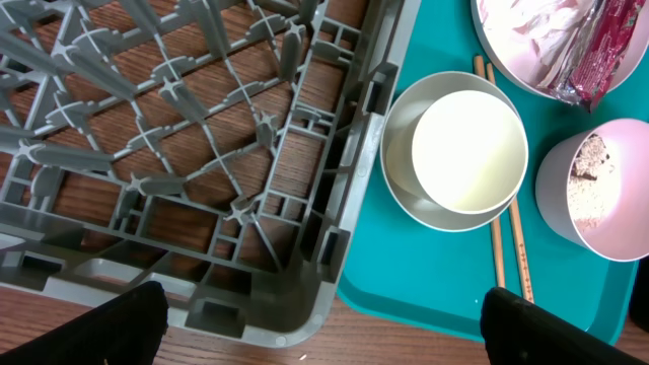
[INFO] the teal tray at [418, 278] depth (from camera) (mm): 290
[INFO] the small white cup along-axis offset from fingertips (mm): 119
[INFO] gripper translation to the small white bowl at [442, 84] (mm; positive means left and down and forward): (-87, -31, 181)
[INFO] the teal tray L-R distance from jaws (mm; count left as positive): -82
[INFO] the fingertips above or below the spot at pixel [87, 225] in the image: below
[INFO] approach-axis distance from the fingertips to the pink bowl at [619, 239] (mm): 174
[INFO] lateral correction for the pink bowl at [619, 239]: right
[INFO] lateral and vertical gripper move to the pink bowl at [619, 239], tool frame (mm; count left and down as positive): (-267, 104)
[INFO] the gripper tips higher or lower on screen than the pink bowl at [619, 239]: lower
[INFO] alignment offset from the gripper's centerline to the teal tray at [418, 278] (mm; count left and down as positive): (-82, 131)
